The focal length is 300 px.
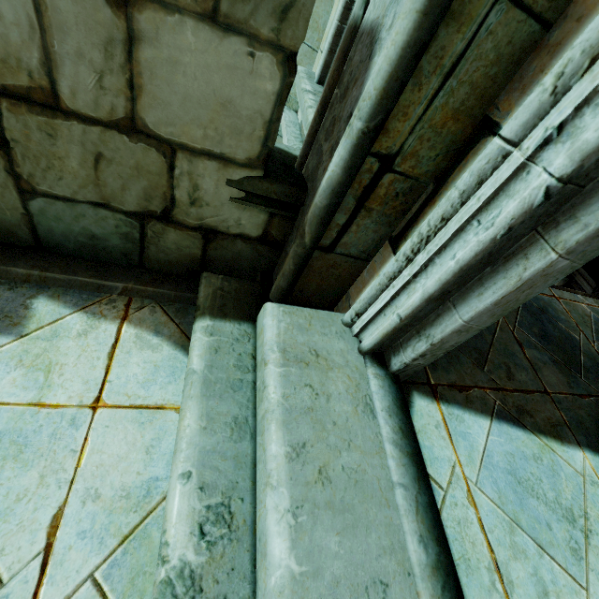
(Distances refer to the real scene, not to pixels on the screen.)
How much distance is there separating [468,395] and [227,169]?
167cm

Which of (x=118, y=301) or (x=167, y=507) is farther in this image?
(x=118, y=301)

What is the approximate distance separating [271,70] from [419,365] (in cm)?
129

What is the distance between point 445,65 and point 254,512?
1.56m

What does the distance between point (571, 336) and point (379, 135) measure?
255 cm

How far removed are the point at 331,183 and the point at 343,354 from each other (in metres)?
0.73

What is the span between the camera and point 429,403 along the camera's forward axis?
4.92ft

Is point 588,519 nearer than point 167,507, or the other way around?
point 167,507

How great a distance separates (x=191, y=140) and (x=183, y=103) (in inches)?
5.1

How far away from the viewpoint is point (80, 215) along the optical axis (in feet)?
4.63

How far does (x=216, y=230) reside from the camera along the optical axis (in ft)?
5.09

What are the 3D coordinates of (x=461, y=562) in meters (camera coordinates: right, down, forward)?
(0.60, 0.98, 1.11)

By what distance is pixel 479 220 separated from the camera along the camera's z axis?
918 millimetres

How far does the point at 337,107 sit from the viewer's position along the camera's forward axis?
1.23m

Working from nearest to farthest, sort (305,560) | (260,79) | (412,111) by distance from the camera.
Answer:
(305,560) → (412,111) → (260,79)

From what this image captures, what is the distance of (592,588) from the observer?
1.24 meters

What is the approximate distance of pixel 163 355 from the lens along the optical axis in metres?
1.52

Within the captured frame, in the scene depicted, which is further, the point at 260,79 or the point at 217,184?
the point at 217,184

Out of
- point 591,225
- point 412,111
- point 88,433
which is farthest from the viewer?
point 88,433

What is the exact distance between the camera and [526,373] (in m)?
1.93

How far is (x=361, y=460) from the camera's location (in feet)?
3.65

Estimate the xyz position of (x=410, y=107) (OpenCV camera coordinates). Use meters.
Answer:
(0.35, -0.61, 0.95)

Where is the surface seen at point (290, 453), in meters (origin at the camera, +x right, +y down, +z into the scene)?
(-0.03, 0.53, 1.04)
